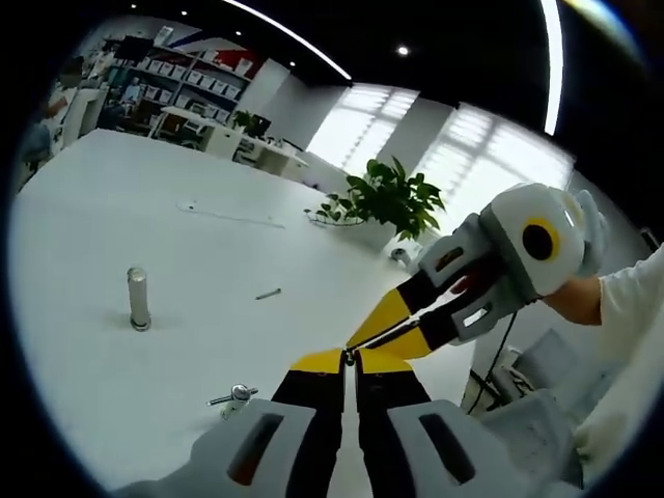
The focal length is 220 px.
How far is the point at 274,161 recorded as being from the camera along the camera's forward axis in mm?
3154

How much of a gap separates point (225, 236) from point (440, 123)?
2.946 meters

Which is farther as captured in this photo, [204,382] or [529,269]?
[204,382]

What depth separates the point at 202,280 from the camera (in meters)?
0.249

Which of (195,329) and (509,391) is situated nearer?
(195,329)

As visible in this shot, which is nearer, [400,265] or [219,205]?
[219,205]

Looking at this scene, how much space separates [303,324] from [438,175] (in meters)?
2.585

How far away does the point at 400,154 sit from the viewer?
264.6cm

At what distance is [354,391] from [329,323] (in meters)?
0.122

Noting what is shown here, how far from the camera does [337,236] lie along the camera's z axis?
756mm

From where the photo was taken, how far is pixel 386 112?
2964 millimetres

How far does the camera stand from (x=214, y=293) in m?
0.245

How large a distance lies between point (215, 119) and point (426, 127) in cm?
420.5

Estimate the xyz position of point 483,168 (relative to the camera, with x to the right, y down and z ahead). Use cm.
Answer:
(156.9, -96.1, 201.4)

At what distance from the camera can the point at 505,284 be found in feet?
0.416

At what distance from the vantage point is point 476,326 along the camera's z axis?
0.123 metres

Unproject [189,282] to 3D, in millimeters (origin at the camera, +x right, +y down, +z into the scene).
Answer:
(-203, 39, 230)

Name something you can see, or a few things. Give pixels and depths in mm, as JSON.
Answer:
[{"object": "spare cotter pin", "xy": [268, 296], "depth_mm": 306}]
